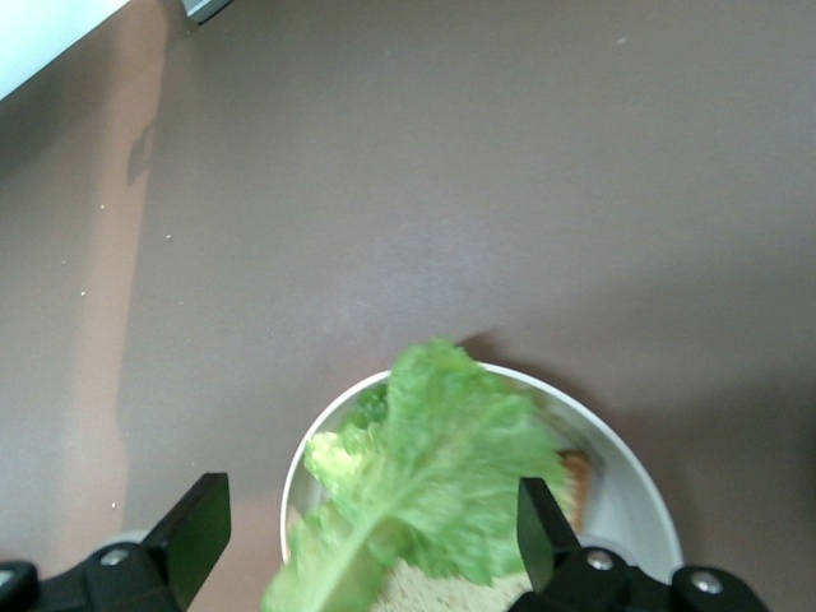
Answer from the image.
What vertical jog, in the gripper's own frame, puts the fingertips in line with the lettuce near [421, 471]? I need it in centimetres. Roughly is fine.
down 2 cm
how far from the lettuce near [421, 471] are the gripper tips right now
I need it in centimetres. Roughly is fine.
6 cm
